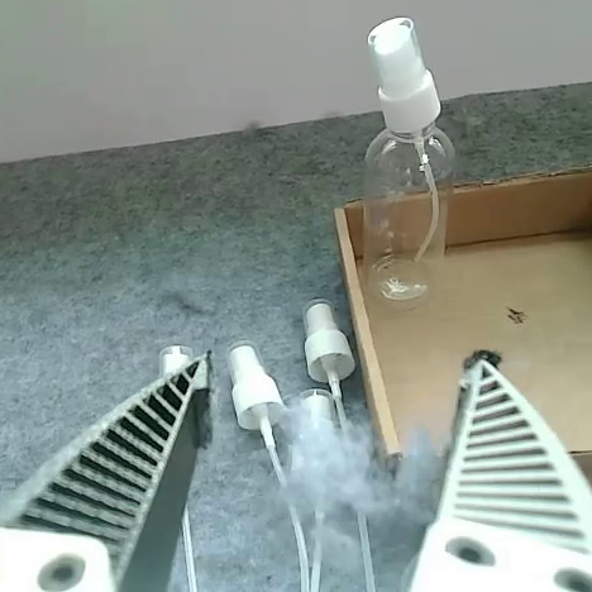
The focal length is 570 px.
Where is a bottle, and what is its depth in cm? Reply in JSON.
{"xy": [411, 156], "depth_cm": 25.5}
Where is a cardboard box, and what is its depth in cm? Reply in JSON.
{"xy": [533, 287], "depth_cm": 30.3}
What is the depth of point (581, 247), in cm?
31.5
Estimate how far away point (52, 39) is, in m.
0.418
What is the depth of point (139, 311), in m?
0.345
